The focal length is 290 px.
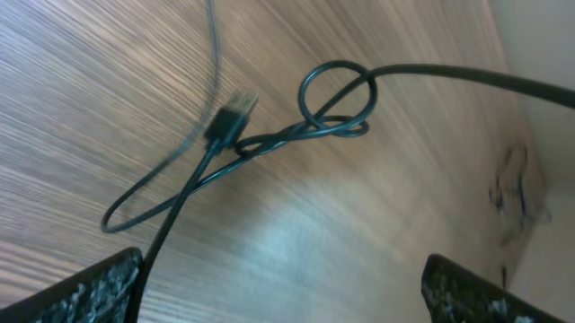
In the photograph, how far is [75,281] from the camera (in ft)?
0.223

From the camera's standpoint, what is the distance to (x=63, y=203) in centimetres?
17.7

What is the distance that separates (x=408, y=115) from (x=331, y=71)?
139 millimetres

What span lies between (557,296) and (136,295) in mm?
930

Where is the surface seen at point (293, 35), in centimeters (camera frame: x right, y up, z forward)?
(0.5, 10.8, 24.7)

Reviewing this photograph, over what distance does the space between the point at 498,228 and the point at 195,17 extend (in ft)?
2.307

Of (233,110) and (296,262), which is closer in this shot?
(233,110)

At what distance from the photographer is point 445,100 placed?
0.403 meters

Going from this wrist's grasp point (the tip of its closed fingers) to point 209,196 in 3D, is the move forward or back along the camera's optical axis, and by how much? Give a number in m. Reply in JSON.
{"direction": "forward", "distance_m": 0.135}

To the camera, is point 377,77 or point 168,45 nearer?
point 168,45

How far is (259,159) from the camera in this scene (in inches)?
9.86

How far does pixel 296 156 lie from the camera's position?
273mm

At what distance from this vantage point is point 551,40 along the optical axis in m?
0.434

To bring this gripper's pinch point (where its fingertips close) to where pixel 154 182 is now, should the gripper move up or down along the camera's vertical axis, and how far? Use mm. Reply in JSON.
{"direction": "up", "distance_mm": 19}

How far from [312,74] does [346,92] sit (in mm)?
48

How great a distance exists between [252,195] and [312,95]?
10.6cm

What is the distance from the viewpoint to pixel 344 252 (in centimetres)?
33.8

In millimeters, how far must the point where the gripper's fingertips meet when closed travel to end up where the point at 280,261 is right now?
201

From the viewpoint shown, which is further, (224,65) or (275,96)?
(275,96)

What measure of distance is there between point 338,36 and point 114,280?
266mm

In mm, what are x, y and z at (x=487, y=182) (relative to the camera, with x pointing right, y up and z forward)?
(371, -38, 538)

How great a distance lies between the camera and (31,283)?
175 mm

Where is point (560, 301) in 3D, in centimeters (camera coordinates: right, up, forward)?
(62.6, -32.2, 66.6)

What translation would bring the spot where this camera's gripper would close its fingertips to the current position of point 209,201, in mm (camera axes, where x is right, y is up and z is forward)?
(-61, 3, 136)

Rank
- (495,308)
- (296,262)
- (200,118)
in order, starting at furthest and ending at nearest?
(296,262) → (200,118) → (495,308)

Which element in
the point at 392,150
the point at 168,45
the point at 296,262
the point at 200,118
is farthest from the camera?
the point at 392,150

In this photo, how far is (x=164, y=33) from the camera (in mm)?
191
